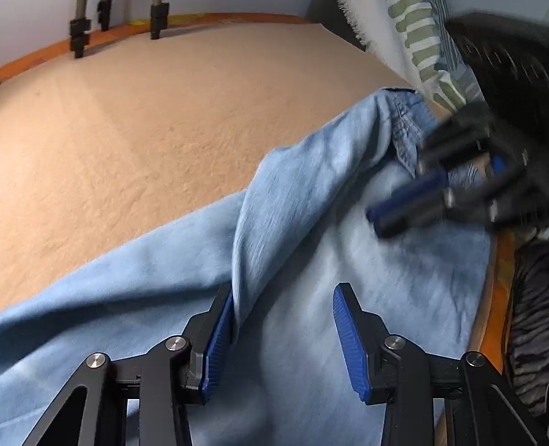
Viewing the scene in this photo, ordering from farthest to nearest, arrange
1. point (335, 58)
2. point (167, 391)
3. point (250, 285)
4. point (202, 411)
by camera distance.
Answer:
1. point (335, 58)
2. point (250, 285)
3. point (202, 411)
4. point (167, 391)

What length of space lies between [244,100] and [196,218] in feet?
0.544

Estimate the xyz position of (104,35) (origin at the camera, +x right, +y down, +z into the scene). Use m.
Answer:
(-0.253, -0.268, 0.281)

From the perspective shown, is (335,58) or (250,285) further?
(335,58)

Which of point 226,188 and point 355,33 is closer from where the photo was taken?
point 226,188

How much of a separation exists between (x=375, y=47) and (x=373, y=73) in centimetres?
13.5

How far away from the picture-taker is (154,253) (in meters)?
0.126

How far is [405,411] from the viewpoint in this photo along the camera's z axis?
5.1 centimetres

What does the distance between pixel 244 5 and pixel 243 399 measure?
1.971 feet

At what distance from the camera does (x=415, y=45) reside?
17.96 inches

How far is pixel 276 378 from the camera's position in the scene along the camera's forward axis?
4.67 inches

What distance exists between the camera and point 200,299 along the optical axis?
0.414 ft

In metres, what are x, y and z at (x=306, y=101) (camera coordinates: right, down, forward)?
(0.034, -0.134, 0.286)

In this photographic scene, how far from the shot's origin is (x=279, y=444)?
10.0 centimetres

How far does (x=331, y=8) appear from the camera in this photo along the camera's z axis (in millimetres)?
494

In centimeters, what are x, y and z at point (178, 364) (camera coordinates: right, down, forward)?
(-2.9, 4.2, 7.1)

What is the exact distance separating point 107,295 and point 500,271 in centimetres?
33.1

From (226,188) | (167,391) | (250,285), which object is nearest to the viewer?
(167,391)

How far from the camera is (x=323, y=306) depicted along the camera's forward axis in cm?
14.2

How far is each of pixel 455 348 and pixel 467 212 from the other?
8.9 cm

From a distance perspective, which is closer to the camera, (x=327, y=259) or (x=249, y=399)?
(x=249, y=399)

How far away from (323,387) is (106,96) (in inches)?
11.39

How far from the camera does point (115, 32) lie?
0.290m
